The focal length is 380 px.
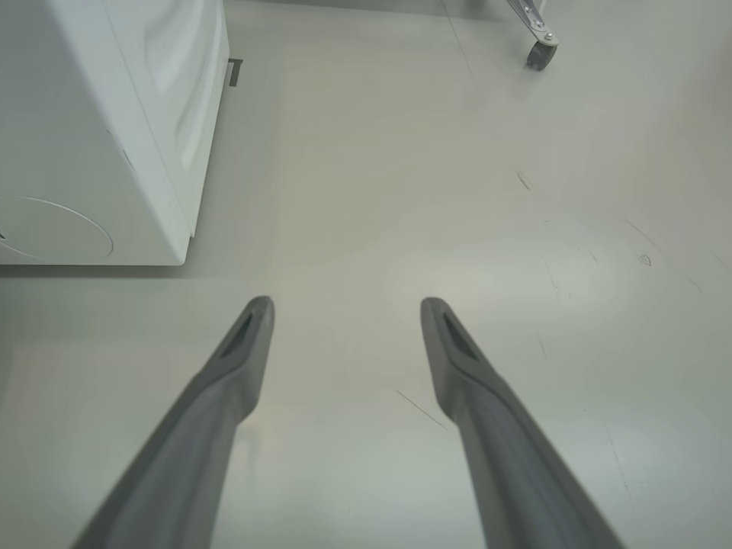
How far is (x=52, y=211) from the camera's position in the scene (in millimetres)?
276

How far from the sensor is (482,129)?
62.5 centimetres

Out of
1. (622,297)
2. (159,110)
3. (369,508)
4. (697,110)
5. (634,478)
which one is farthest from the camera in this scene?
(697,110)

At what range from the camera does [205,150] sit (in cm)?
43.0

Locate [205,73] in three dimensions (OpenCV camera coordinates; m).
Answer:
(-0.192, -0.241, 0.430)

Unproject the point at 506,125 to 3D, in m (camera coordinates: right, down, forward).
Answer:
(0.230, -0.246, 0.640)

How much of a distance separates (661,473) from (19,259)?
0.658 metres

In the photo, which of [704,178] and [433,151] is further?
[704,178]

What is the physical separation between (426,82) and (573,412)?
56.0 cm

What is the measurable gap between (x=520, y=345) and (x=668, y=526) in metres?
0.203

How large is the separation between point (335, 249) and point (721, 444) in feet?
1.512

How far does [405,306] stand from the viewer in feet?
1.417

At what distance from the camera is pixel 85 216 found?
286 millimetres

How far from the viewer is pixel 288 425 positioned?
345 mm

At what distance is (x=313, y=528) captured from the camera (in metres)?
0.307

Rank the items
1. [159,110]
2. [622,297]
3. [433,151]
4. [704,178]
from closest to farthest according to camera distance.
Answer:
[159,110] → [622,297] → [433,151] → [704,178]

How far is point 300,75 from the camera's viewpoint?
626 millimetres

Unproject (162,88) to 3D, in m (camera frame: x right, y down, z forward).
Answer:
(-0.169, -0.155, 0.293)

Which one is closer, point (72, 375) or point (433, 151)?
point (72, 375)

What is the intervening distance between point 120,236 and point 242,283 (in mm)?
132

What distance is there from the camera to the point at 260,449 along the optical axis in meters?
0.330

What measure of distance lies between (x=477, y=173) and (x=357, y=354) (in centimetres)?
33.7

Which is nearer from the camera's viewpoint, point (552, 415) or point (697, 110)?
point (552, 415)
